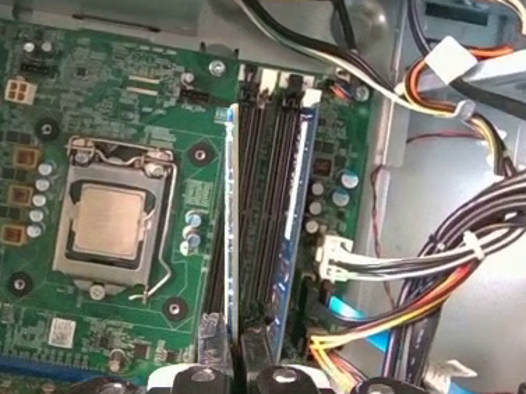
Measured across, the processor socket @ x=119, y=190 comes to 2.0 inches.
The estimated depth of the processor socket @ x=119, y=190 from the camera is 10.3 inches.
